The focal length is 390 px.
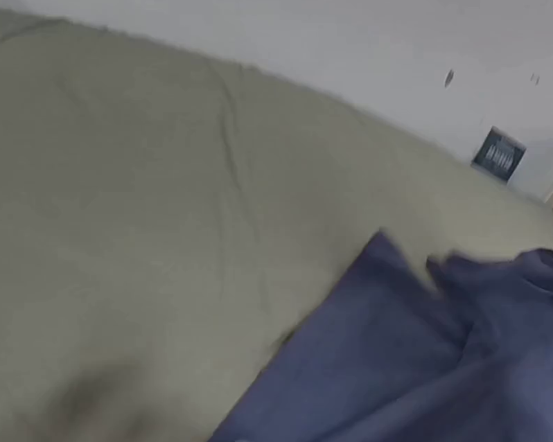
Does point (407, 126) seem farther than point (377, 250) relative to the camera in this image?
Yes

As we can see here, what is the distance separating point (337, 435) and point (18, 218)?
0.28 m

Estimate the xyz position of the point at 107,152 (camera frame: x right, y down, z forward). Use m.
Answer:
(-0.173, -0.076, 0.381)

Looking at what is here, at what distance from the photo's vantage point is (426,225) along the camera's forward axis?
54.4cm

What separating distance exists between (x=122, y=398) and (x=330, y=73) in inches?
39.80

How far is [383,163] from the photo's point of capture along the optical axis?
690 mm

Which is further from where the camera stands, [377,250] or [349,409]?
[377,250]

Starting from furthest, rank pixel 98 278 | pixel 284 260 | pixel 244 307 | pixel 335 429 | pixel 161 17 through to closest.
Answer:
pixel 161 17
pixel 284 260
pixel 244 307
pixel 98 278
pixel 335 429

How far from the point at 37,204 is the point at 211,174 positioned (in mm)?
188

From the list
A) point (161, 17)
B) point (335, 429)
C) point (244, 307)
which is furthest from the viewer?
point (161, 17)

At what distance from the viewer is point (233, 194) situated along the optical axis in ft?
1.32

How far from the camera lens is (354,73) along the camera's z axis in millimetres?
1038

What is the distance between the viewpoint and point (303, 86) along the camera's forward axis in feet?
3.12

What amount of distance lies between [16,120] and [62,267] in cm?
23.7

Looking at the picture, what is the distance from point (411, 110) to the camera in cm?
110.6

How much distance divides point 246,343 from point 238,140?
0.32 meters

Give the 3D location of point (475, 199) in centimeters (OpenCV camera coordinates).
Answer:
(41.9, -5.5, 77.4)

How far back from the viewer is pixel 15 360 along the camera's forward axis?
181 mm

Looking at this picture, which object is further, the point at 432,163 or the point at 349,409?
the point at 432,163

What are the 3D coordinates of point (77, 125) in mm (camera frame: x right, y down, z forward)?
(-222, -116, 406)

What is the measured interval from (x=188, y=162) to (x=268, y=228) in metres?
0.12

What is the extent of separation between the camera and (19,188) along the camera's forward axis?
290 mm

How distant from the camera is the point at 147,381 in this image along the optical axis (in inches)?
8.19
